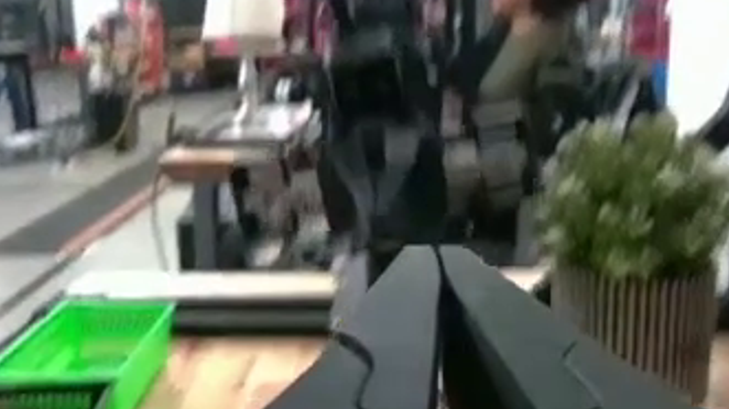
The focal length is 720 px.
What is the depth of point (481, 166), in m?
0.43
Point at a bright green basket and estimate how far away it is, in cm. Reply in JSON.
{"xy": [98, 341], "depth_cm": 68.2}
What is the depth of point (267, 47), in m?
2.13
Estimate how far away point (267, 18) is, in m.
2.12
